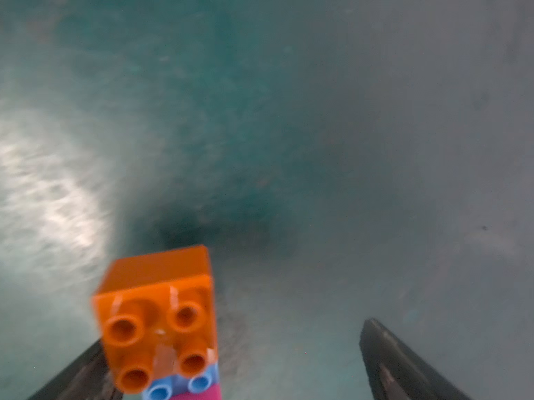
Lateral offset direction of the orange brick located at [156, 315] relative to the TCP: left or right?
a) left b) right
a
